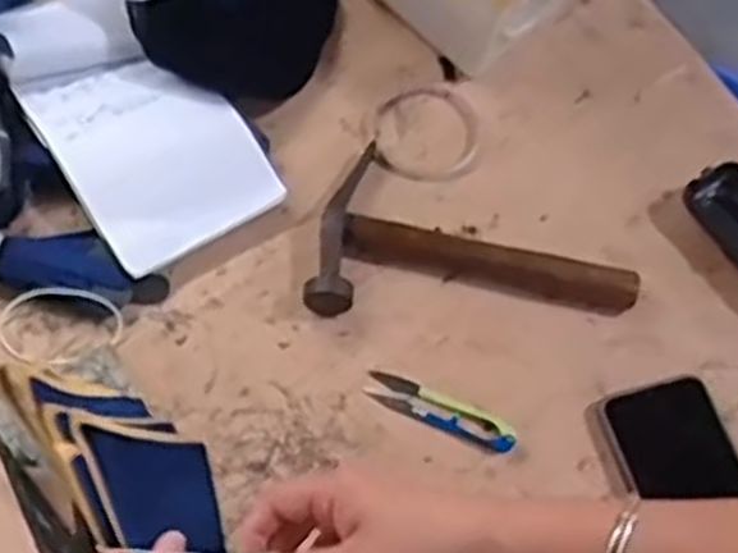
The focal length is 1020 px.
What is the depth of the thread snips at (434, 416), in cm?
67.3
